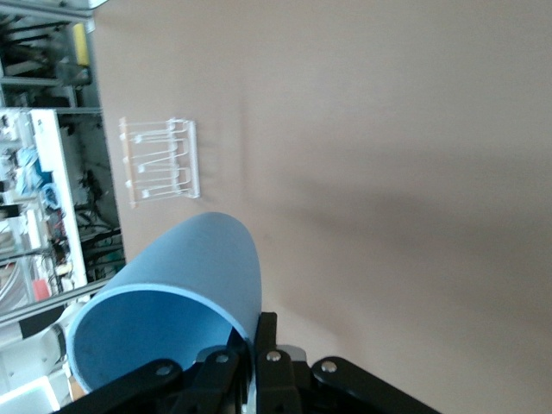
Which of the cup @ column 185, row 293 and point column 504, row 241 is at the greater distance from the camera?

Point column 504, row 241, it's more distant.

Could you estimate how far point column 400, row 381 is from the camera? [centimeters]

Estimated at 64 cm.

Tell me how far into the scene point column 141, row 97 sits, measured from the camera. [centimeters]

About 119 cm from the camera.

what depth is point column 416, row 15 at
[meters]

Depth: 0.49 m.

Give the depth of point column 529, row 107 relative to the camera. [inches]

Point column 529, row 107 sits about 16 in away.

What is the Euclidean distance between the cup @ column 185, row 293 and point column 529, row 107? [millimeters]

Roughly 486 mm in a straight line.

